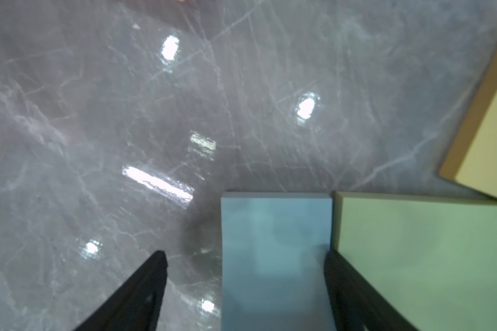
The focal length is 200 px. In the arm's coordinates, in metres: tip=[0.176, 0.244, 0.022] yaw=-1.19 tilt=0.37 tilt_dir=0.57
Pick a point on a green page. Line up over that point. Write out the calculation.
Green page: at (432, 249)
Spot straight below the gripper: (247, 256)
Error right in the picture ≈ 0.084 m
Error up in the picture ≈ 0.007 m
Picture right, in the arm's axes = (cos(yaw), sin(yaw)) = (cos(-1.19), sin(-1.19)) = (0.372, -0.928)
Picture up, in the arm's axes = (-sin(yaw), cos(yaw)) = (0.928, 0.372)
Move = error right · picture right + error up · picture up = 0.084 · (0.372, -0.928) + 0.007 · (0.928, 0.372) = (0.038, -0.075) m
New position = tip + move = (0.176, 0.244) + (0.038, -0.075) = (0.214, 0.169) m
Distance to move = √(0.038² + (-0.075)²) = 0.084 m
Lined up before moving (within 0.02 m)? 0.084 ≥ 0.02, so no
